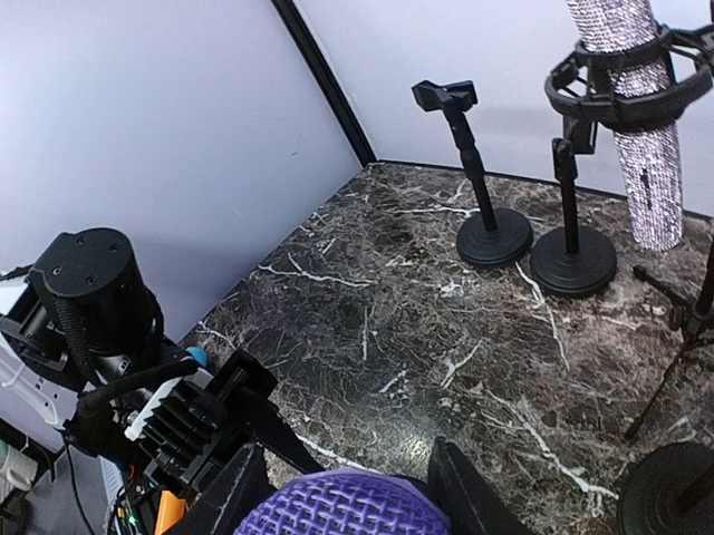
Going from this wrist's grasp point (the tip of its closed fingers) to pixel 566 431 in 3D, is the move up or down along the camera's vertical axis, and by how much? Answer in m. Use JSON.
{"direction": "down", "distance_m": 0.098}

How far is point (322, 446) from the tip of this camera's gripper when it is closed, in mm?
340

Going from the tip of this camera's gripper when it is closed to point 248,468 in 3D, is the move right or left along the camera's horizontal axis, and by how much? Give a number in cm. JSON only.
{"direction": "left", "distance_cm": 2.3}

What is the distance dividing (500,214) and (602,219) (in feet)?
0.49

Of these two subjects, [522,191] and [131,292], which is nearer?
[131,292]

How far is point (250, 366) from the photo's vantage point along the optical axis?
22.5 cm

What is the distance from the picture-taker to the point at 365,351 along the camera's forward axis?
1.554ft

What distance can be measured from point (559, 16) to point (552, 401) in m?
0.45

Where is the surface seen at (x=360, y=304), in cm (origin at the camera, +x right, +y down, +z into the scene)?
(2.0, 5.1, 53.7)

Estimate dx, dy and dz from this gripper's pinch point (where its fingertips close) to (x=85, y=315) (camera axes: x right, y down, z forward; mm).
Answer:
(-144, -26, 82)

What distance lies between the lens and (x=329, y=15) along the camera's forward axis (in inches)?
24.66

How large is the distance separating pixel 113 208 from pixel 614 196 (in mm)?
815

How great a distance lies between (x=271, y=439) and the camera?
0.20m

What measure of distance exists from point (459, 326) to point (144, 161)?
58.7 centimetres

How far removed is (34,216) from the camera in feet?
1.65

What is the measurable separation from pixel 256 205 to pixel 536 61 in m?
0.58

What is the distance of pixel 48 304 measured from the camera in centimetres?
19.2

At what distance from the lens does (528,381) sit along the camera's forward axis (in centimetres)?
34.5

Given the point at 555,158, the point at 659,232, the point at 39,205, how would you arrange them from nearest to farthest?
the point at 659,232 → the point at 555,158 → the point at 39,205

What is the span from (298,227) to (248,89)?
0.30 metres

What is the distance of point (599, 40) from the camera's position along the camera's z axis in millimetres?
126

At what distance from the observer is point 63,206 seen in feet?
1.75

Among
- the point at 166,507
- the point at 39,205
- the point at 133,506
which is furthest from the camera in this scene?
the point at 39,205

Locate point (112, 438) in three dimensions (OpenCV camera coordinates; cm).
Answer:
(-34.7, 25.2, 45.4)

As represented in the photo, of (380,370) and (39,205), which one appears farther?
(39,205)

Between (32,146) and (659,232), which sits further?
(32,146)

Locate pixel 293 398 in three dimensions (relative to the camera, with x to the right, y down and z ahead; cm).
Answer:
(-6.7, 16.6, 46.7)
